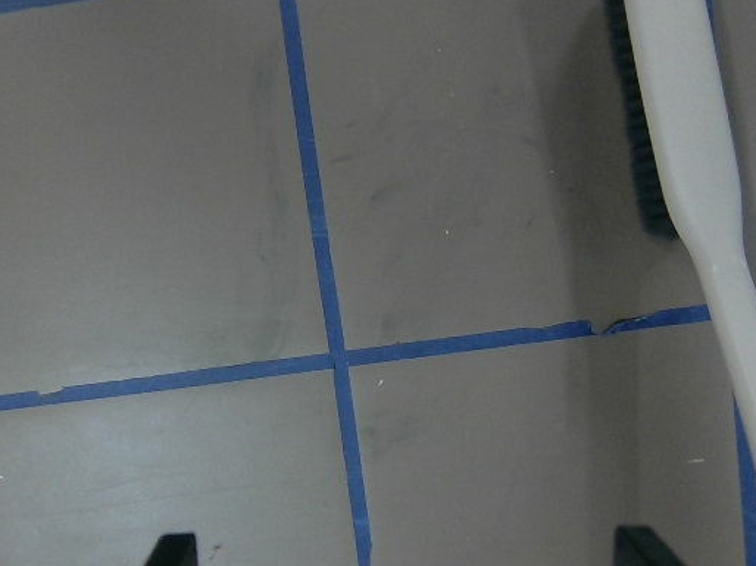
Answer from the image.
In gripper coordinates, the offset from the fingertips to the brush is 6 in right, 4 in up and 8 in forward.
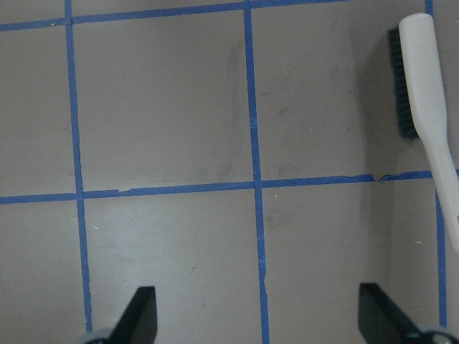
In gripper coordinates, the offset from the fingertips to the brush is 8 in right, 4 in up and 9 in forward.
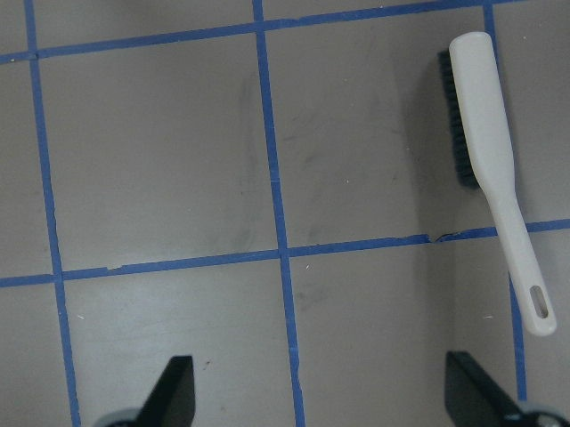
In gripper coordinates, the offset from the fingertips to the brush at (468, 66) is 6 in right, 7 in up and 9 in forward.
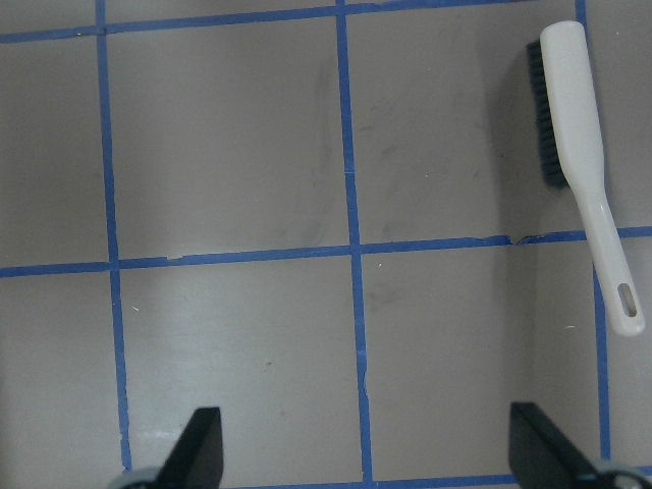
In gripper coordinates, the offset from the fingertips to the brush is 8 in right, 5 in up and 10 in forward.
